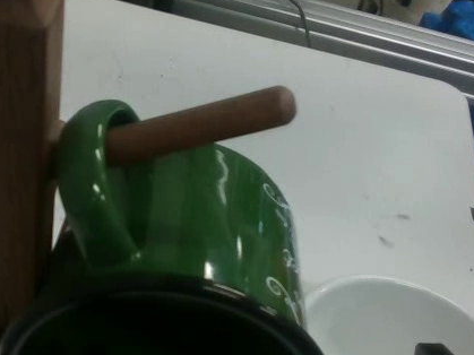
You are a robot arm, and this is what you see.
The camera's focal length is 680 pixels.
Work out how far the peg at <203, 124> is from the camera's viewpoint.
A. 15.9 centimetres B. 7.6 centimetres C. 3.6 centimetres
A
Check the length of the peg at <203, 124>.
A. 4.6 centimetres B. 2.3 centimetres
A
